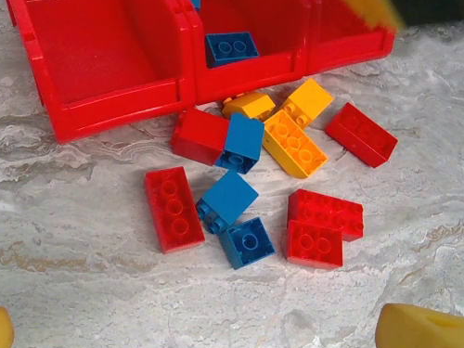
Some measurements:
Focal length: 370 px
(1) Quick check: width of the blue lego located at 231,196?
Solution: 0.030 m
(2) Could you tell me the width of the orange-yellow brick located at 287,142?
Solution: 0.036 m
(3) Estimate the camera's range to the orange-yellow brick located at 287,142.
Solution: 0.333 m
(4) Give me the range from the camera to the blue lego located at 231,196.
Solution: 0.289 m
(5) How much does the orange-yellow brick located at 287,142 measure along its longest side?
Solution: 0.063 m
